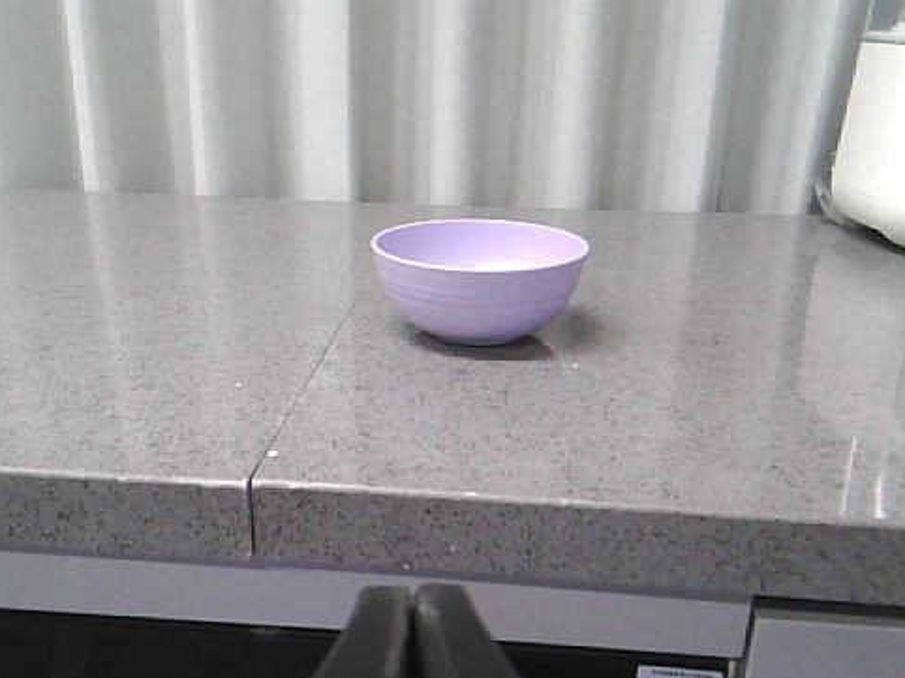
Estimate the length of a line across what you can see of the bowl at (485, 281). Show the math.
Actual size ~ 11.5 cm
Opposite edges: (382, 281), (577, 281)
Apparent size = 577 - 382 = 195 px
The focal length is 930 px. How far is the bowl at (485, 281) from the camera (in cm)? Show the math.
Distance from the camera = focal length * actual size / apparent size = 930 * 11.5 / 195 = 54.8 cm
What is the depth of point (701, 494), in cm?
40.3
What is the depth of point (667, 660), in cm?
44.4
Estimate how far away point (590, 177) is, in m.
0.973
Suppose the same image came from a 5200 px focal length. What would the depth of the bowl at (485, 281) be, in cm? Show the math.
Distance from the camera = focal length * actual size / apparent size = 5200 * 11.5 / 195 = 306.7 cm
